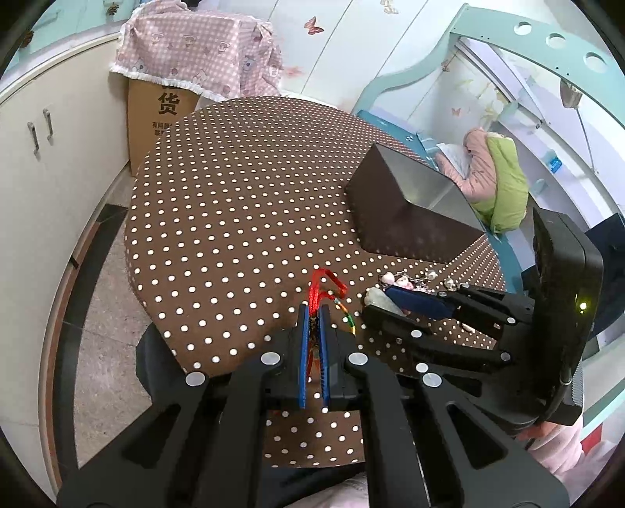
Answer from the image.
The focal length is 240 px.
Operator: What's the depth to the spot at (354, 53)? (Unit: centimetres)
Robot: 111.7 cm, roughly.
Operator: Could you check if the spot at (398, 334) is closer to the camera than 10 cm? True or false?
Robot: false
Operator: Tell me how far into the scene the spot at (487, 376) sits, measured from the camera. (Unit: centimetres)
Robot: It's roughly 8.9 cm from the lens.
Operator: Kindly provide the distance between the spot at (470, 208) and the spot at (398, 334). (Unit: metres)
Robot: Roughly 0.205 m.
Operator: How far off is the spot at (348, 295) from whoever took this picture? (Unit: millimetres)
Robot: It's 188 mm away.
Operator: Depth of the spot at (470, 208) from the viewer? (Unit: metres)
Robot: About 0.248 m.
